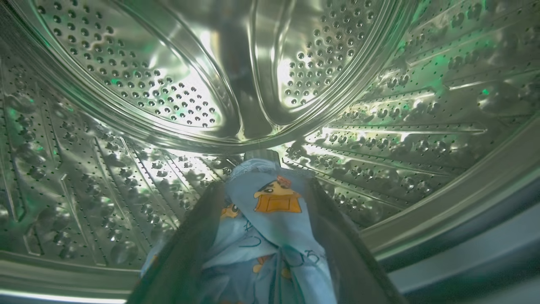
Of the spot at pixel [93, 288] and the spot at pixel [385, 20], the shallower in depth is the spot at pixel [93, 288].
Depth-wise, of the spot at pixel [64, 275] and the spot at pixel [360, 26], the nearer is the spot at pixel [64, 275].
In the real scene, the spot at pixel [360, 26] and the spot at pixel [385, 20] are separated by 31 mm, point to point.
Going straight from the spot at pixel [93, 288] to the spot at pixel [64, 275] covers 20 mm.
